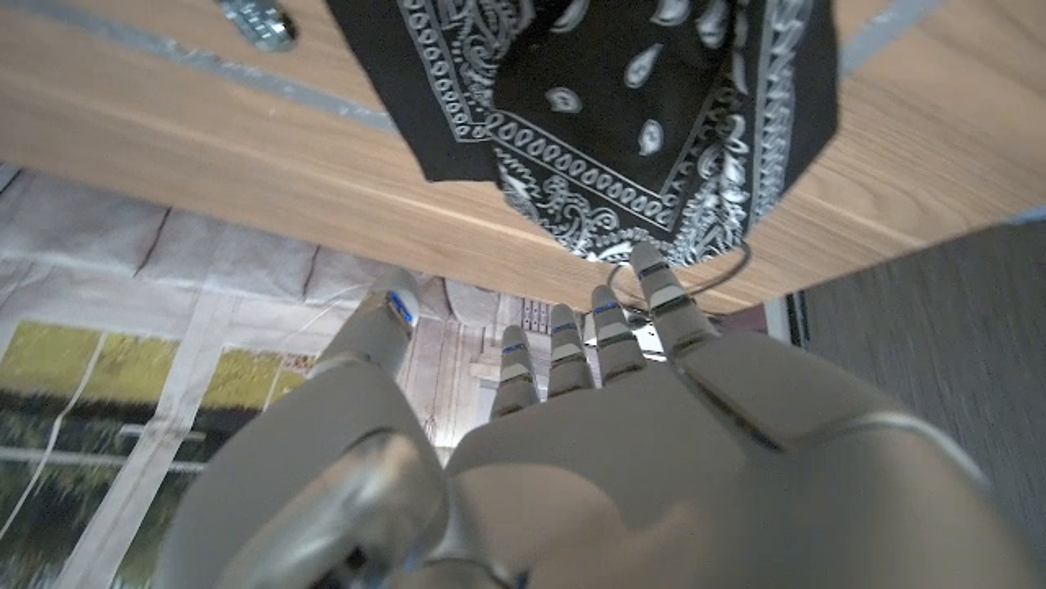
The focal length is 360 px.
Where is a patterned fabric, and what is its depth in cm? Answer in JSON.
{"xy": [638, 112], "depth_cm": 21.3}
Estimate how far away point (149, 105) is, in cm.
30.6
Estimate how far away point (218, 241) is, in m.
0.471
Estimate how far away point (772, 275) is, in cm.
39.7
